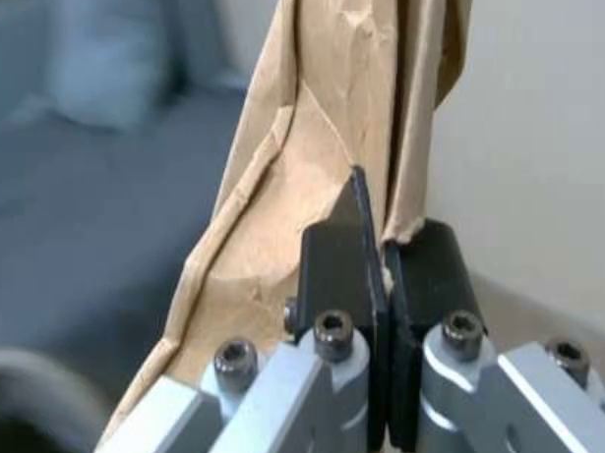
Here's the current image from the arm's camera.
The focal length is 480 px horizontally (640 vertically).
[request] distance from camera to point (542, 103)? (in cm) Number only.
[reply] 72.6
[request] distance from camera to point (191, 190)? (in cm) Number only.
[reply] 89.1
[request] distance from camera to point (519, 27)? (in cm) Number only.
[reply] 71.1
[request] distance from camera to point (61, 73)? (in cm) Number only.
[reply] 141.2
[request] distance from camera to point (13, 259)? (in cm) Number only.
[reply] 87.8
